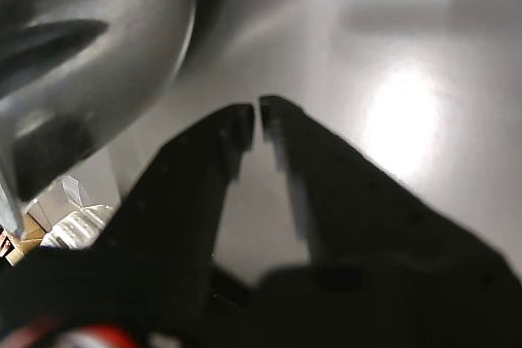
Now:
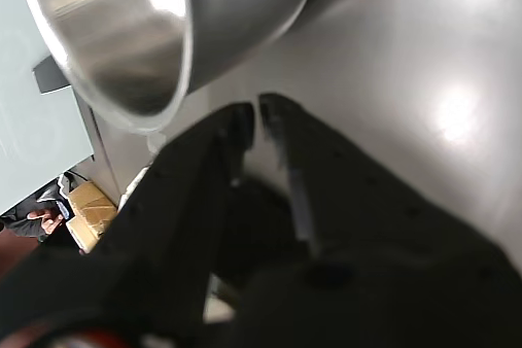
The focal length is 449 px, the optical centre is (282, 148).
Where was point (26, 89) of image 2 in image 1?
out of view
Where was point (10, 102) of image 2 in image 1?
out of view
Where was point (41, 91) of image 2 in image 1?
out of view
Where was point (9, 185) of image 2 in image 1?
out of view
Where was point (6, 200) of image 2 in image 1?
out of view
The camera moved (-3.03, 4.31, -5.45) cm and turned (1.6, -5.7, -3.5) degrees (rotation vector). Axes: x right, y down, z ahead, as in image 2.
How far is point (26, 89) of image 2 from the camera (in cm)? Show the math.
Same point in image 1: out of view, so can't triangulate
Depth by eye: about 48.2 cm
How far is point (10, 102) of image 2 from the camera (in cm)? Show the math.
Same point in image 1: out of view, so can't triangulate
Depth by eye: about 47.1 cm
